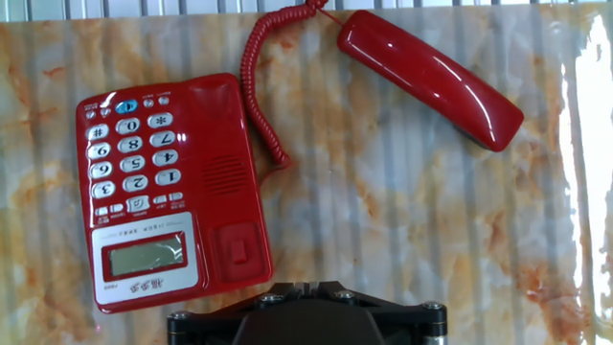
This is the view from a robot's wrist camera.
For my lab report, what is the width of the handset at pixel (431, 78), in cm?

approximately 4.6 cm

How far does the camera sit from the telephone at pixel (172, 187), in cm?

approximately 40.2 cm

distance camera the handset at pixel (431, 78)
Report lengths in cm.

approximately 40.2 cm

